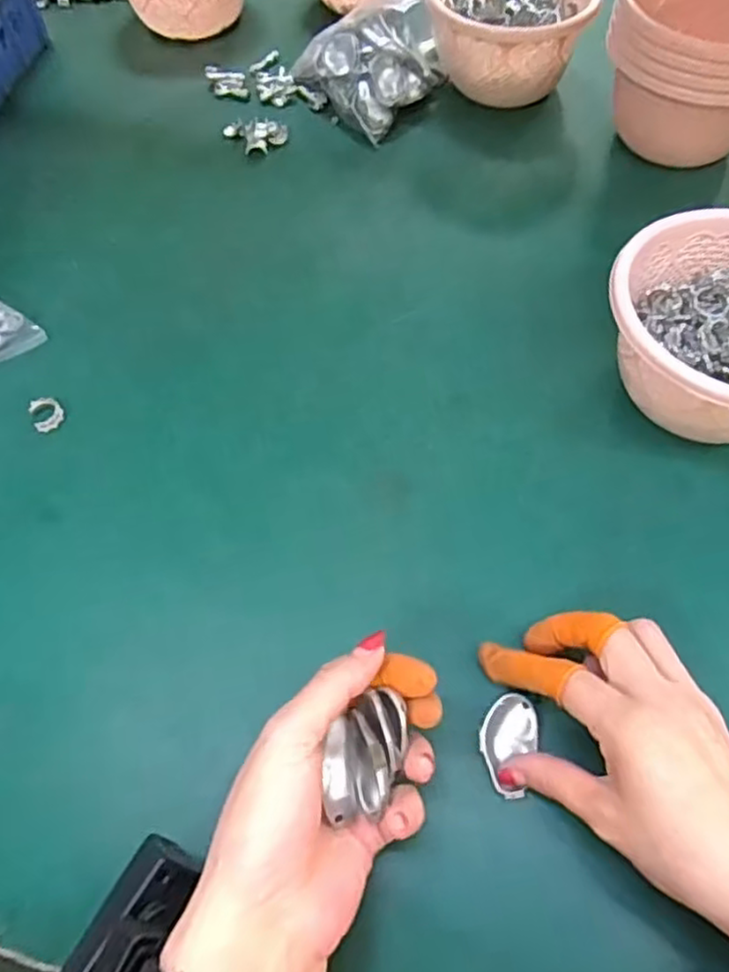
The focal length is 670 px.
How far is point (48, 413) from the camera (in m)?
0.450
